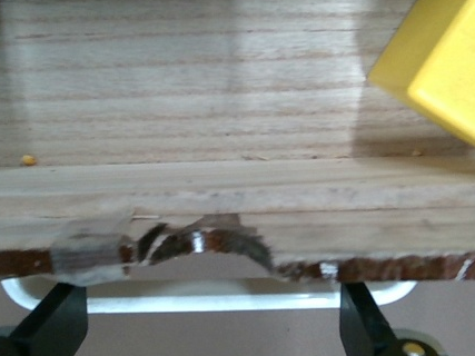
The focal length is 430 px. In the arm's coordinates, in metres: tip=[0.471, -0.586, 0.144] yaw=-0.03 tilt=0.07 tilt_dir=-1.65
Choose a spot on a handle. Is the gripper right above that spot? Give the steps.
Handle: pixel (204, 296)
Going straight down, the gripper lands at: (213, 302)
Offset right in the image: about -0.003 m
Offset up in the image: about 0.004 m
Image right, in the arm's axes = (cos(yaw), sin(yaw)) = (cos(-0.03), sin(-0.03)) = (1.000, -0.030)
Image up, in the arm's axes = (-sin(yaw), cos(yaw)) = (0.030, 1.000)
Move = offset right * image right + offset up * image up = -0.003 * (1.000, -0.030) + 0.004 * (0.030, 1.000) = (-0.003, 0.004) m
Goal = tip + move = (0.471, -0.586) + (-0.003, 0.004) = (0.468, -0.582) m
Length of the move = sqrt((-0.003)^2 + 0.004^2) = 0.005 m
Lined up (within 0.02 m)? 0.005 < 0.02, so yes
